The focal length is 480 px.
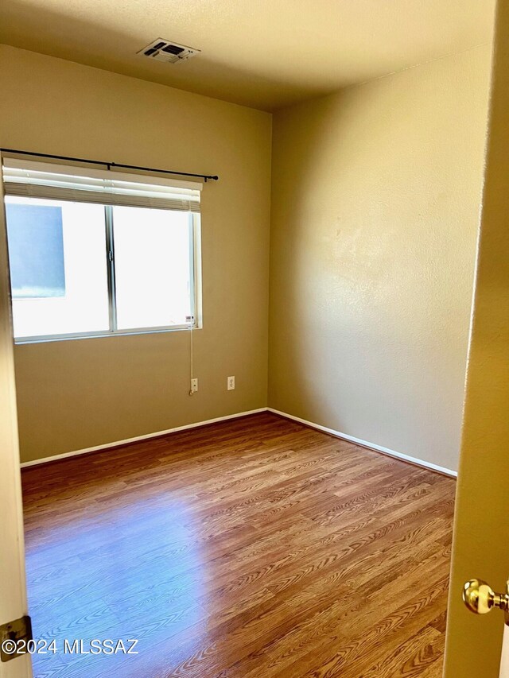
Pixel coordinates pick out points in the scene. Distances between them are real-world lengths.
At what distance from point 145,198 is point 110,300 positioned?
780mm

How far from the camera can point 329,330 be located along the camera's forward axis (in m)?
3.85

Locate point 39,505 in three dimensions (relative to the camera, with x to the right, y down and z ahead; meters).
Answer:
(-1.22, 0.94, 2.72)

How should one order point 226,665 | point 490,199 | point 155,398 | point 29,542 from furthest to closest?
point 155,398, point 29,542, point 226,665, point 490,199

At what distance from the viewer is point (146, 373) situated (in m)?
3.70

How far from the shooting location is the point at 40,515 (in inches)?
103

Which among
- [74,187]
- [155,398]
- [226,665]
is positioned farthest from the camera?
[155,398]

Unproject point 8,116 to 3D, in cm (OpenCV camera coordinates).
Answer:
(-148, -134, 289)

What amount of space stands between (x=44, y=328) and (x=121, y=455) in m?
1.04

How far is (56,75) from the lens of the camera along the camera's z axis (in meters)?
3.03

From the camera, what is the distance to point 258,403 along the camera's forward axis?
14.8ft

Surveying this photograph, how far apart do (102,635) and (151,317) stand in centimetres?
235

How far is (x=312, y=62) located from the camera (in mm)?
3047

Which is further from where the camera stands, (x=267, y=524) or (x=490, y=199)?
(x=267, y=524)

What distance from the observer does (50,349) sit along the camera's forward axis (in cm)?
321

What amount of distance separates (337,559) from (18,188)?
9.14ft

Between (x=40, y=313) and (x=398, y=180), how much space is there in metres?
2.57

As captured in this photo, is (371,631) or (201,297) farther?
(201,297)

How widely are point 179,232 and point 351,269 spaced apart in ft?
4.53

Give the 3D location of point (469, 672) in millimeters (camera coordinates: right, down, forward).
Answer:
(396, 614, 884)

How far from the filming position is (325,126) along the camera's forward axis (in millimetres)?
3701

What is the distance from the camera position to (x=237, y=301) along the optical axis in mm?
4176

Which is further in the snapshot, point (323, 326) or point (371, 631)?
point (323, 326)
